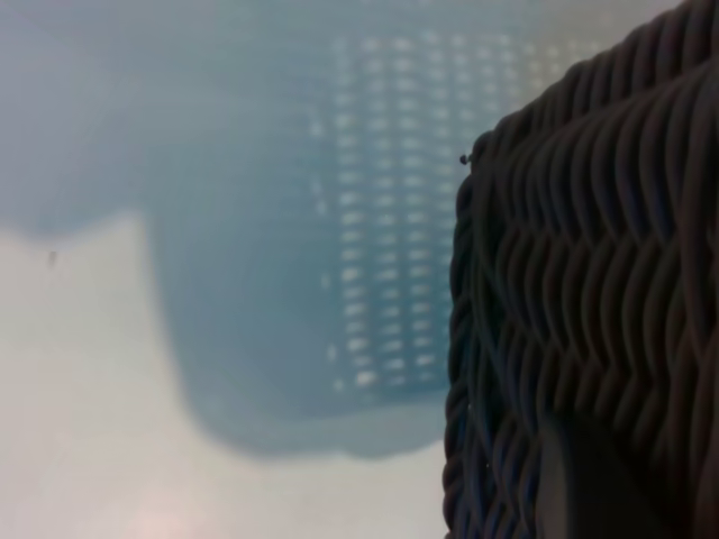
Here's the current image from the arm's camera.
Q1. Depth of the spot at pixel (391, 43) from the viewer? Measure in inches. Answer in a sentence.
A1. The spot at pixel (391, 43) has a depth from the camera of 9.2 inches.

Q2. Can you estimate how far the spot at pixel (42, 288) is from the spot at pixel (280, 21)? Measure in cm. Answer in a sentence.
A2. Between the spot at pixel (280, 21) and the spot at pixel (42, 288), the distance is 12.1 centimetres.

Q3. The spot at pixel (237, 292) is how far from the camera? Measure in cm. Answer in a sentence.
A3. The camera sees the spot at pixel (237, 292) at a depth of 21.6 centimetres.

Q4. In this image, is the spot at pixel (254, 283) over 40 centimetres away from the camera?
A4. Nope

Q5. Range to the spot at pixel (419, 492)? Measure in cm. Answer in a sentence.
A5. The distance between the lens and the spot at pixel (419, 492) is 27.1 centimetres.

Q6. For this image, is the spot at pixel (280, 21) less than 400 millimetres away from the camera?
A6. Yep

